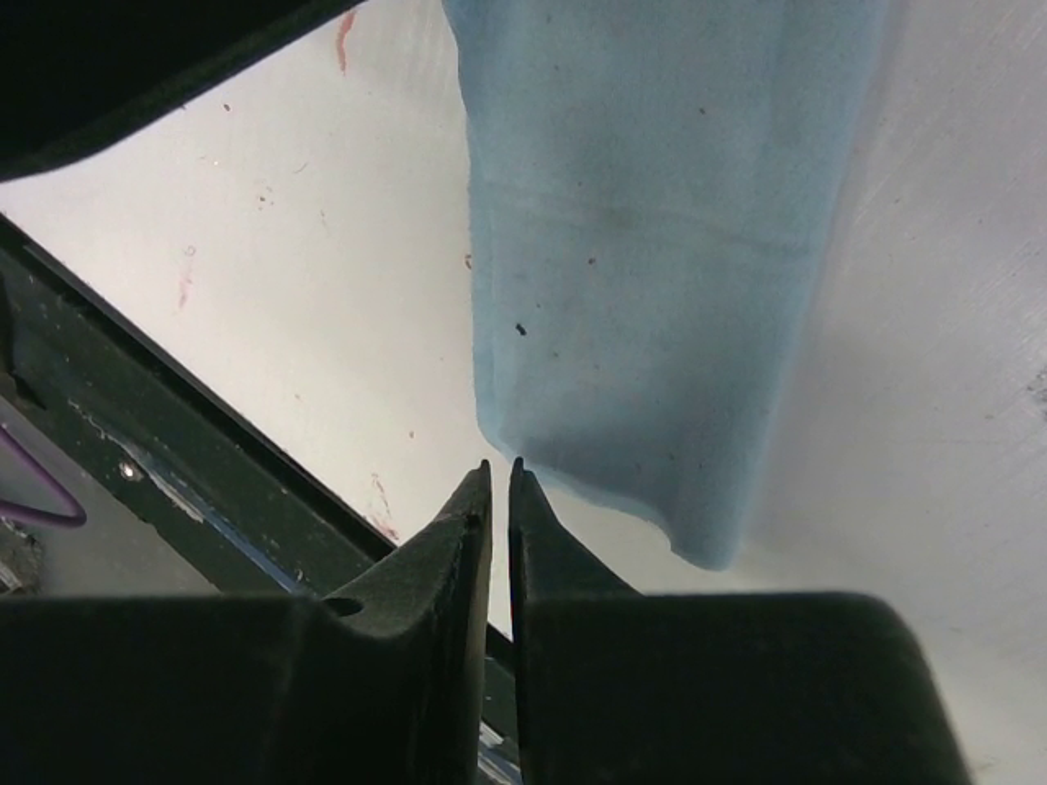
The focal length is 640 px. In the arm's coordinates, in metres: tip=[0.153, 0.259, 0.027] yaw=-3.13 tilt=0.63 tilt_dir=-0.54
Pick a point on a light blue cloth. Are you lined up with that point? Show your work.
Light blue cloth: pixel (660, 143)
Going straight down, the gripper lands at: (529, 452)
Error right in the picture: about 0.026 m
Error up in the picture: about 0.075 m
Picture right, in the arm's axes = (cos(yaw), sin(yaw)) = (cos(-3.13), sin(-3.13)) = (-1.000, -0.012)
Picture up, in the arm's axes = (-sin(yaw), cos(yaw)) = (0.012, -1.000)
Move = error right * picture right + error up * picture up = 0.026 * (-1.000, -0.012) + 0.075 * (0.012, -1.000) = (-0.025, -0.075) m
Goal = tip + move = (0.153, 0.259) + (-0.025, -0.075) = (0.128, 0.184) m
Length of the move = sqrt((-0.025)^2 + (-0.075)^2) = 0.079 m
Lined up (within 0.02 m)? 0.079 >= 0.02, so no
